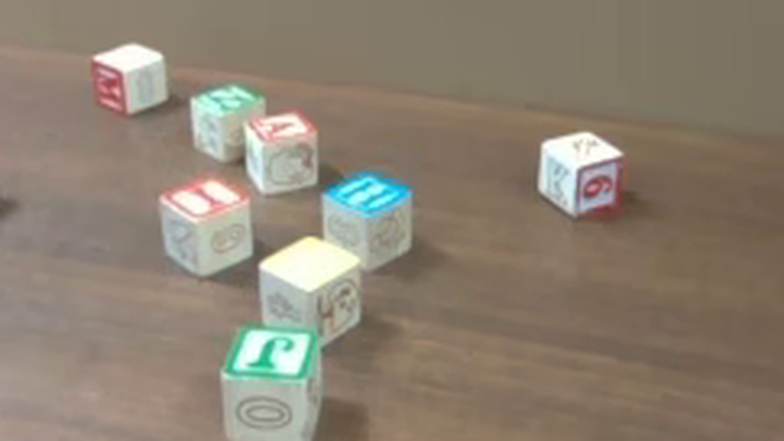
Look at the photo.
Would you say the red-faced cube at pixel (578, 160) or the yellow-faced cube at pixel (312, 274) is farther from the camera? the red-faced cube
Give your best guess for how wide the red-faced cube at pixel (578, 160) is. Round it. 0.04 meters
